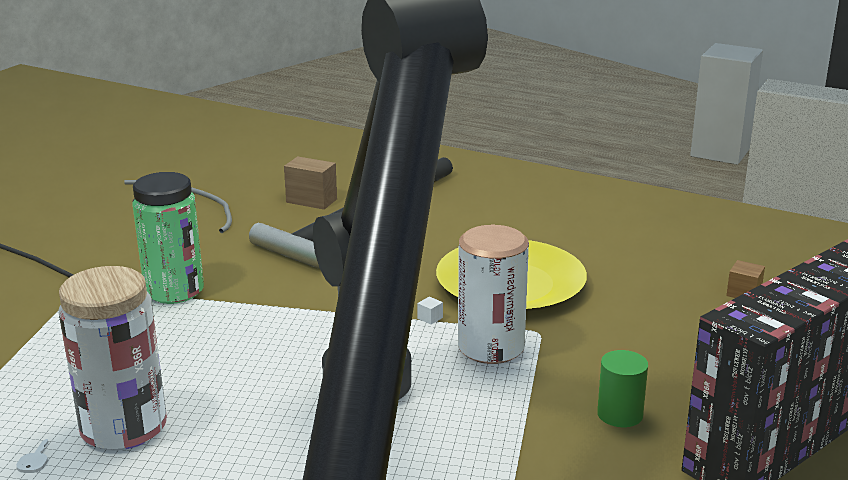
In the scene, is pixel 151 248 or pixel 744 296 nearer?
pixel 744 296

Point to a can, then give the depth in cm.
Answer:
(492, 293), 103.2 cm

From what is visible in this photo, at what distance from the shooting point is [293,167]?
1392 millimetres

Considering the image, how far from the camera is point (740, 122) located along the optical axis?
3750 millimetres

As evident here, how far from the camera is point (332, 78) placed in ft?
15.434

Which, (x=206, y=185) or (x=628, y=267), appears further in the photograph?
(x=206, y=185)

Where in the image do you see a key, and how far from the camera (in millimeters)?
(33, 460), 935 millimeters

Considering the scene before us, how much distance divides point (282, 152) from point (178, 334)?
0.505 meters

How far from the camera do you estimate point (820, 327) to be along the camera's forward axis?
86.8cm

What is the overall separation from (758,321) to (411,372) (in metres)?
0.329

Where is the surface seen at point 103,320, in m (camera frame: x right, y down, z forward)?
(-0.259, 0.065, 0.893)

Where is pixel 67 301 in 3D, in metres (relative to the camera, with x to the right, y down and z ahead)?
(-0.288, 0.050, 0.892)

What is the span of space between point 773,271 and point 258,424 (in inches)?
24.14

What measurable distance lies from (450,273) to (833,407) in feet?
1.431

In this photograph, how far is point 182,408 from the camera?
1.007 meters

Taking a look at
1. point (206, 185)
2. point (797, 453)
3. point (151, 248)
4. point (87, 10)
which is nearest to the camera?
point (797, 453)

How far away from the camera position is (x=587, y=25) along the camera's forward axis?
4.952m

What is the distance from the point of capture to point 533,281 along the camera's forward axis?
1217 mm

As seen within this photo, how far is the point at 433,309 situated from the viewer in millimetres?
1134
